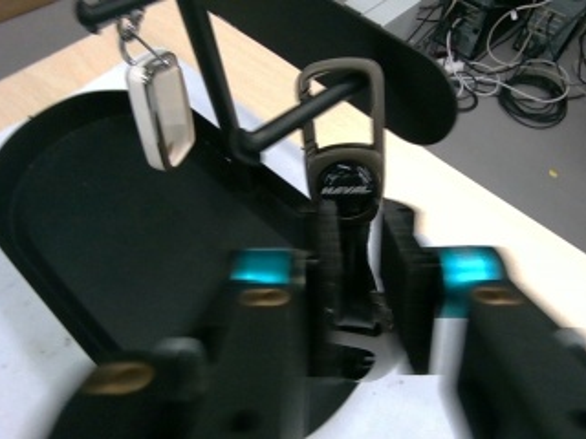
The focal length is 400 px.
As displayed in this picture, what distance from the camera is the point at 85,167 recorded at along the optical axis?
314 millimetres

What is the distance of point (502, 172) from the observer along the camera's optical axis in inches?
43.97

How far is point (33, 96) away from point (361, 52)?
39.1 centimetres

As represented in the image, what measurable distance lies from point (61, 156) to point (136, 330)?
6.33 inches

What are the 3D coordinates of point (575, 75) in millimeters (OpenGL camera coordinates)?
(964, 490, -1297)

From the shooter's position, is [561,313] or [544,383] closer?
[544,383]

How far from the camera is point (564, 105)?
122.6 centimetres

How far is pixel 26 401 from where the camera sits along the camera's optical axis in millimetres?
232

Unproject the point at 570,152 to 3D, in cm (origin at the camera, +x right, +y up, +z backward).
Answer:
(83.1, 20.0, -114.3)

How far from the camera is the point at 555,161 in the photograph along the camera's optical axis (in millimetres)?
1130

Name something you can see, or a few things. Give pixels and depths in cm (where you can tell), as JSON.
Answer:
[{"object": "dark carabiner keychain", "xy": [345, 138]}, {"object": "silver tag", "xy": [162, 108], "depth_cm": 22.1}]

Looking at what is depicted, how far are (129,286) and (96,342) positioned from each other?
0.039 m

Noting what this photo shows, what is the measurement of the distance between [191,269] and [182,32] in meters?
0.294

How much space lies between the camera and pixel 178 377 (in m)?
0.056

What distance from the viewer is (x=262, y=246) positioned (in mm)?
276

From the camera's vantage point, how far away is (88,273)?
0.270m

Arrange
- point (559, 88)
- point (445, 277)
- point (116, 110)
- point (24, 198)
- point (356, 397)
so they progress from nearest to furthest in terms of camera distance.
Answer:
point (445, 277) → point (356, 397) → point (24, 198) → point (116, 110) → point (559, 88)

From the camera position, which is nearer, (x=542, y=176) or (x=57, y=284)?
(x=57, y=284)
